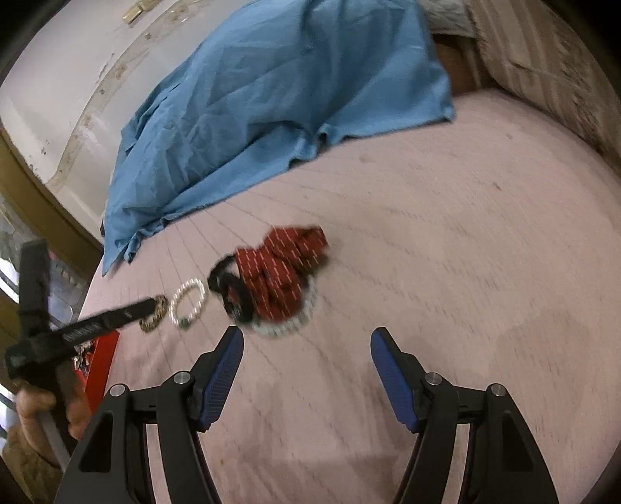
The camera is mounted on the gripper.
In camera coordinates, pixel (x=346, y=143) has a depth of 328 millimetres.
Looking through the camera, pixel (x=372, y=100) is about 314 millimetres away.
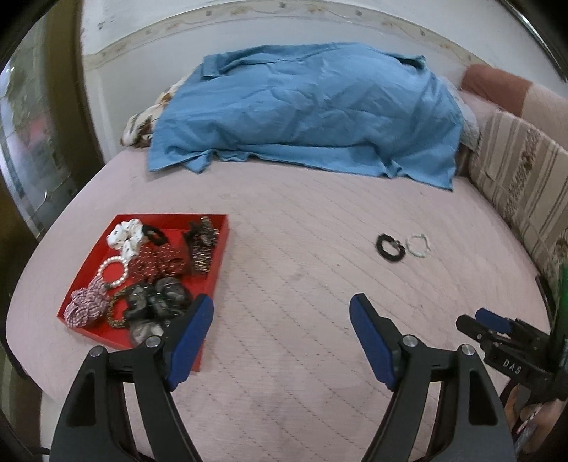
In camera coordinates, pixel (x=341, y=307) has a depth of 268 millimetres.
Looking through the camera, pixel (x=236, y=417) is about 163 millimetres away.
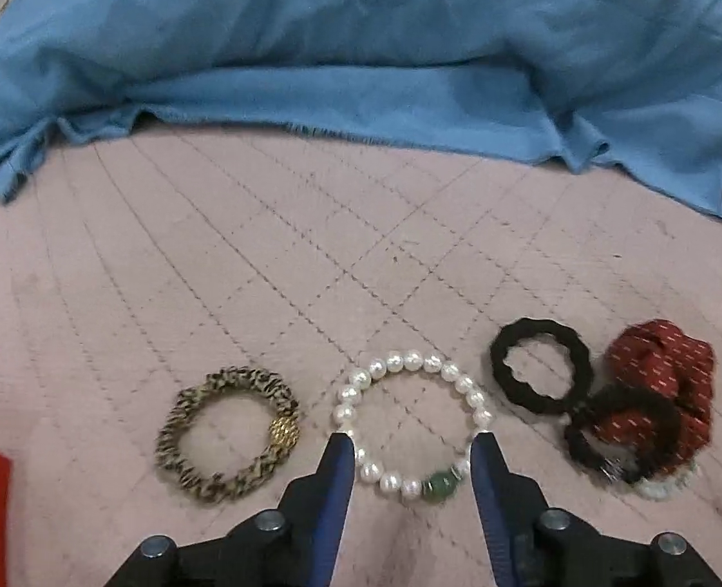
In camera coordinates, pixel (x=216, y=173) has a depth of 259 millimetres.
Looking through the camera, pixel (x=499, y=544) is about 67 millimetres away.
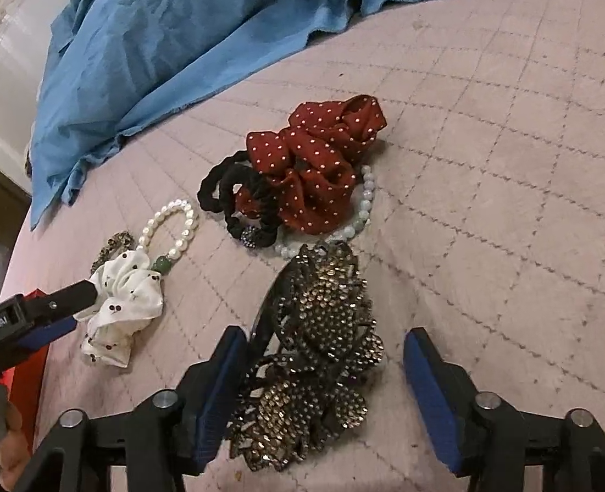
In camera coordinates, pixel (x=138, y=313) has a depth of 201 millimetres.
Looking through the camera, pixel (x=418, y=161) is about 171 millimetres away.
